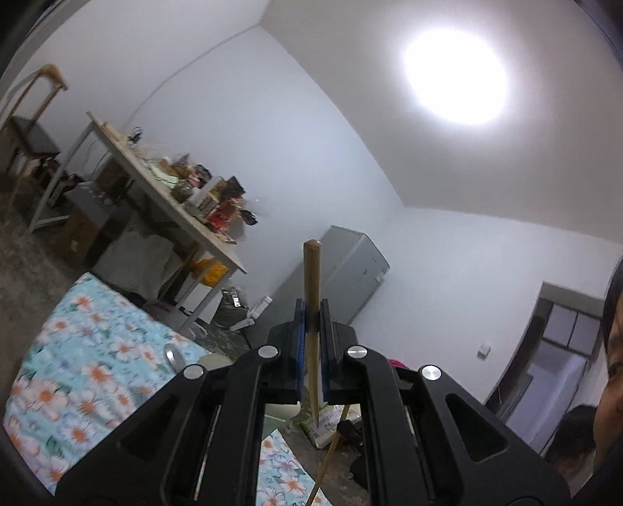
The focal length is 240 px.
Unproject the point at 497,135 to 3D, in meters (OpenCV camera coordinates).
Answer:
(1.620, -0.988, 1.468)

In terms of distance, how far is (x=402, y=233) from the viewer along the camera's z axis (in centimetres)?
300.6

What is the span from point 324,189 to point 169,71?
7.327 ft

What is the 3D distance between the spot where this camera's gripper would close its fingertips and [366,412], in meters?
0.077

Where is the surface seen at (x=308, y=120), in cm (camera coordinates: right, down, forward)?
(-5.9, -146.7, 249.8)

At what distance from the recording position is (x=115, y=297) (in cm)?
42.2

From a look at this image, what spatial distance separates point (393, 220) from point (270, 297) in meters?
2.003

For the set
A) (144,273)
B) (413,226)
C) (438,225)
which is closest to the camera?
(144,273)

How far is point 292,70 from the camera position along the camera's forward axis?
228.6 cm

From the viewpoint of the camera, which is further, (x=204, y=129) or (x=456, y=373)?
(x=204, y=129)

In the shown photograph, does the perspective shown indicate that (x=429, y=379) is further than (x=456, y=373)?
No

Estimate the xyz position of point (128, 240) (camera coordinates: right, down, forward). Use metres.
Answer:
(-1.116, -0.044, 1.132)

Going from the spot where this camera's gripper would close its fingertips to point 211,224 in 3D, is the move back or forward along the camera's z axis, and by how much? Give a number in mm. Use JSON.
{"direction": "forward", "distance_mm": 1335}

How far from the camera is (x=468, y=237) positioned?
222.8cm

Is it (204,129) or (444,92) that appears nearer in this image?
(444,92)

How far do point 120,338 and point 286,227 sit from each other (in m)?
2.303

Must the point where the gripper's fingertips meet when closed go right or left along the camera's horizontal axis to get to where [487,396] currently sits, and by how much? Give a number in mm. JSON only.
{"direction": "right", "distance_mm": 1282}

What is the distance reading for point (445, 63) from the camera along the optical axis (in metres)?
1.304

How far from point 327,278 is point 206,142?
179.6 cm

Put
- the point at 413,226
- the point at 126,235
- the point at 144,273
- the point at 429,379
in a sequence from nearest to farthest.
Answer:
the point at 429,379 → the point at 126,235 → the point at 144,273 → the point at 413,226

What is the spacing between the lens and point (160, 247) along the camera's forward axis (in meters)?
1.388

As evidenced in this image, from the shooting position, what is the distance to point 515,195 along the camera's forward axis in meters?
1.715

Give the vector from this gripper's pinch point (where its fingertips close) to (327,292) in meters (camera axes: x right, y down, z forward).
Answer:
(0.137, 0.390, 2.117)

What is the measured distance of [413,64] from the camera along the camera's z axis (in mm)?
1539

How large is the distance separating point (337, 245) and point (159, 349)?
215.7 centimetres

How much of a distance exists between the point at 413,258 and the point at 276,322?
1.676m

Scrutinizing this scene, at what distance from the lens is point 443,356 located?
1.628m
